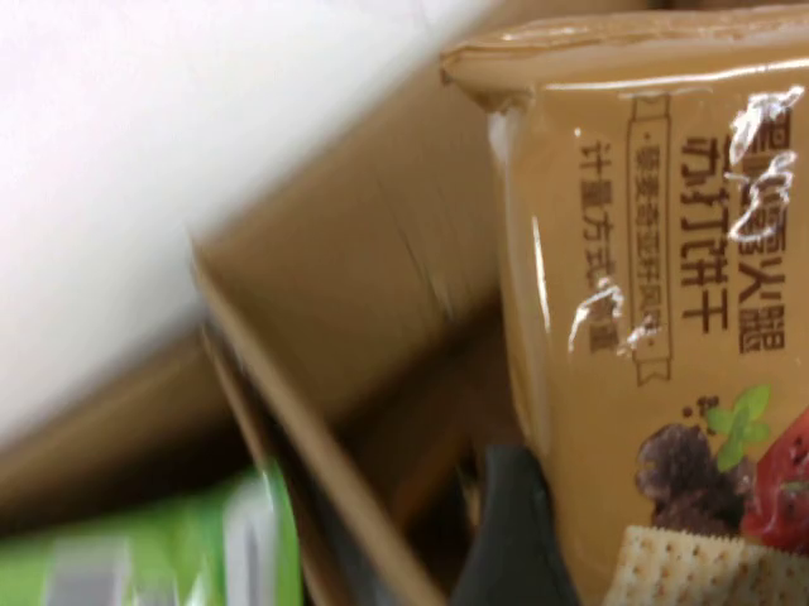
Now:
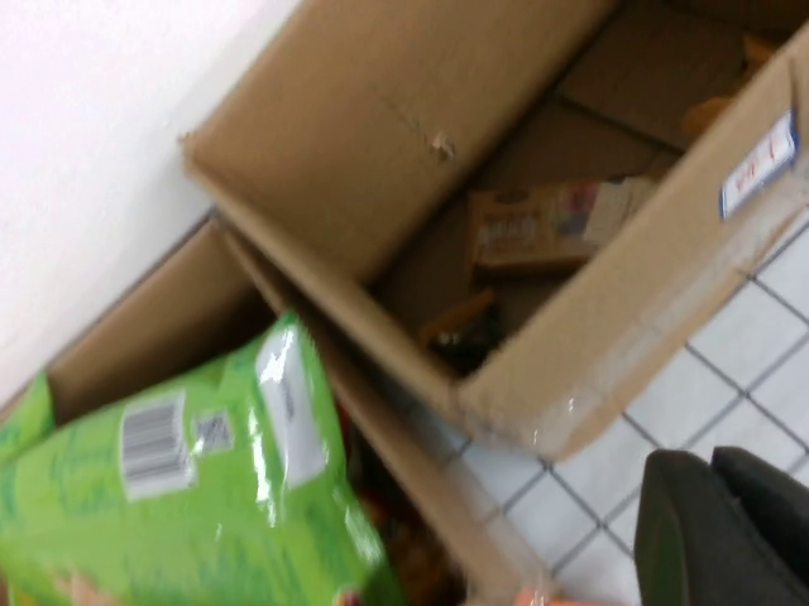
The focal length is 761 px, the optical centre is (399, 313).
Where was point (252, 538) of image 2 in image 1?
out of view
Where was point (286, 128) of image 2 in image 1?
[298, 256]
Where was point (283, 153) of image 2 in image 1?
[288, 280]
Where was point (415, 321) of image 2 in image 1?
[378, 474]
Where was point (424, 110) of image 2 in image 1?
[436, 262]
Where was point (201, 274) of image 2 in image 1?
[167, 390]
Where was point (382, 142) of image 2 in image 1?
[388, 285]
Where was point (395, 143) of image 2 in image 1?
[400, 288]
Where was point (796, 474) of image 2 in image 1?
out of view
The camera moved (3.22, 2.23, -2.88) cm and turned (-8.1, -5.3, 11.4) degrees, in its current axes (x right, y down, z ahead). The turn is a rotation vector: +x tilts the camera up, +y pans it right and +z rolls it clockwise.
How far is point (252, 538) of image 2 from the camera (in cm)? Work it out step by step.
In image 1: out of view, so can't triangulate
Estimated depth ≈ 29.5 cm
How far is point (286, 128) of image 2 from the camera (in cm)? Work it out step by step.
In image 1: (298, 256)
Lens distortion: small
Corrected for the turn = (298, 256) rotated by (8.1, 5.3, -11.4) degrees = (347, 162)
Disparity in x = 347 - 286 = 61 px
Pixels from centre = 347 - 399 = -52 px
Depth = (focal length × move right - pixels from centre × move ahead) / disparity = (761 × 3.22 - (-52) × (-2.88)) / 61 = (2450.42 - 149.76) / 61 = 2300.66 / 61 = 37.7 cm
